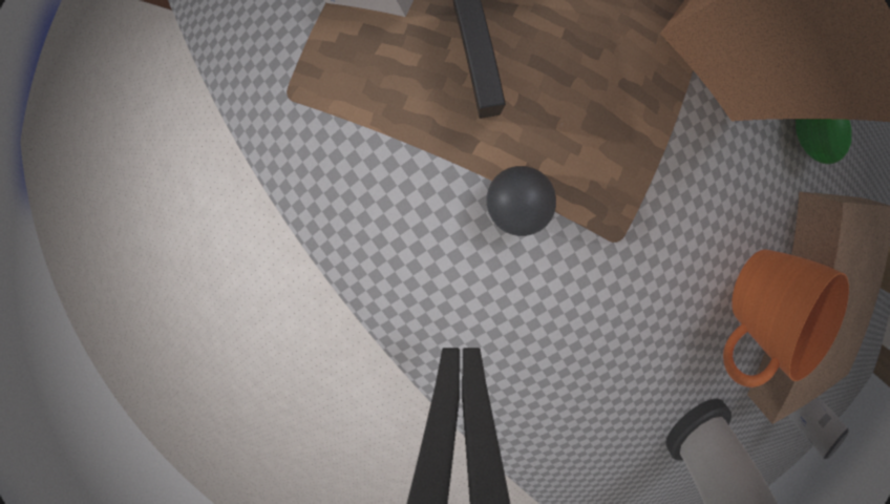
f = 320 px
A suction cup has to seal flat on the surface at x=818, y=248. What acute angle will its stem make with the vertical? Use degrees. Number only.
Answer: 90
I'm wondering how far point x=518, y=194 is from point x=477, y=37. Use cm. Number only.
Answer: 8.9
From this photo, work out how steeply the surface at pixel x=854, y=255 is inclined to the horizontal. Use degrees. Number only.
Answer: 0
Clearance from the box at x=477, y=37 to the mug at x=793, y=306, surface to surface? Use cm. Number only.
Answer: 25.2
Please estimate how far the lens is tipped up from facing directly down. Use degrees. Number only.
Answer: 18
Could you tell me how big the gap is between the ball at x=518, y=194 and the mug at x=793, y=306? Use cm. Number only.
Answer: 20.3
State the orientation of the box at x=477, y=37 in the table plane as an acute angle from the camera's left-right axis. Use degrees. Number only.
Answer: 79
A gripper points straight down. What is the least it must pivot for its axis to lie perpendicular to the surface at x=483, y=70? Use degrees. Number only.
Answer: 0
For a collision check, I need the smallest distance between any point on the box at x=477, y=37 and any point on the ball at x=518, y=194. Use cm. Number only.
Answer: 3.4
